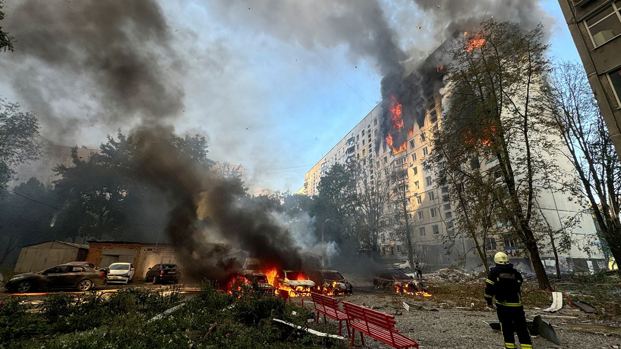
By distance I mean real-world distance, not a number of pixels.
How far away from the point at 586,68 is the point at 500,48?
451cm

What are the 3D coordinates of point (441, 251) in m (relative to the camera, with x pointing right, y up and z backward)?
(21.14, -12.46, -41.19)

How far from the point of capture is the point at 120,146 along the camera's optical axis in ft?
118

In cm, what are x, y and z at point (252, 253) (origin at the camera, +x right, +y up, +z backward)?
(-467, -644, -2067)

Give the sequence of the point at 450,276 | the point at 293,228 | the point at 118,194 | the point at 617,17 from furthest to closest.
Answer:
the point at 293,228, the point at 118,194, the point at 450,276, the point at 617,17

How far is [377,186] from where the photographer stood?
1436 inches

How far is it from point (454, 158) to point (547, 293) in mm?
8502

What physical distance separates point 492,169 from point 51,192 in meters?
50.4

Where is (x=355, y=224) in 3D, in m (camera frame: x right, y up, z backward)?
(6.81, -7.50, -38.34)

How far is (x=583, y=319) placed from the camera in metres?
8.99

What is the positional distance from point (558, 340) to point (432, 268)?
3378 cm

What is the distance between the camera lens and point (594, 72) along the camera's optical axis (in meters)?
11.8

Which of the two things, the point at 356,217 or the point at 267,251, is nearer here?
the point at 267,251

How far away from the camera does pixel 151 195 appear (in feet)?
114

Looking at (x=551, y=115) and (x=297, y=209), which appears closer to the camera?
(x=551, y=115)

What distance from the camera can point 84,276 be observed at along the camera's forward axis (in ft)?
46.2

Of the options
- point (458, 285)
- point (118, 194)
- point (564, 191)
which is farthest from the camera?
point (118, 194)

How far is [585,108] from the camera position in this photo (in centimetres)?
1778

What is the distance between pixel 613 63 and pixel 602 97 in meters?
1.40

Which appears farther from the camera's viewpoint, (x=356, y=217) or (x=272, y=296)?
(x=356, y=217)

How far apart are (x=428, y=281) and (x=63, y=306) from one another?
80.6 feet

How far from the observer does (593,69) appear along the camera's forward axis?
38.8 feet

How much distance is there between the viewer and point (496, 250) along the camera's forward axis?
31078mm
